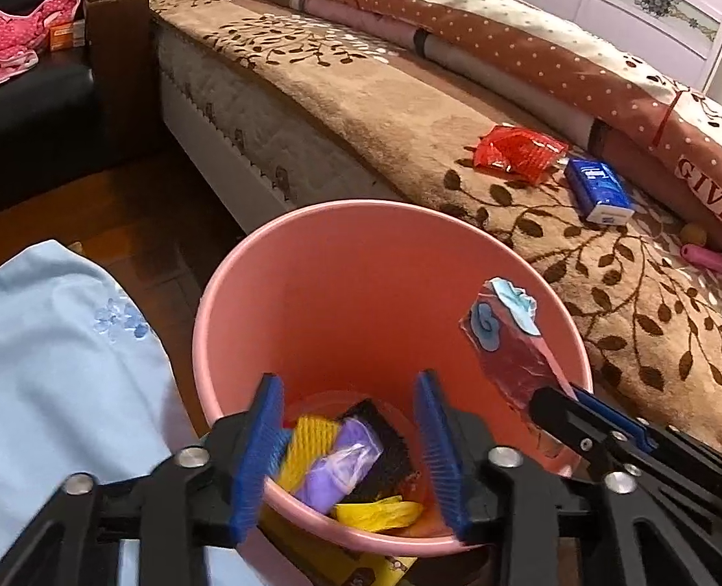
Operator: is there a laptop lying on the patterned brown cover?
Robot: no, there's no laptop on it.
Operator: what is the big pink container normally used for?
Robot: holding trash
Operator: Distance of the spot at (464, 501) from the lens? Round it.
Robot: I'd say 3 inches.
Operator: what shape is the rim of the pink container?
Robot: the rim is round.
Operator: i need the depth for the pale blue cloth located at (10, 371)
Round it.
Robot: Somewhere near 6 inches.
